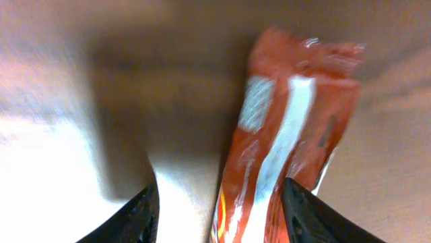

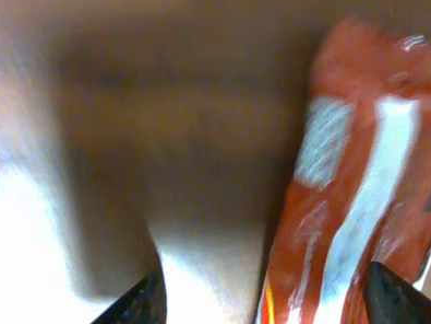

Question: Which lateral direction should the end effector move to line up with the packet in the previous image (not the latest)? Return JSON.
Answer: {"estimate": "right"}

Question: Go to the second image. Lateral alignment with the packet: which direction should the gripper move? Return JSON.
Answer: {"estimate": "right"}

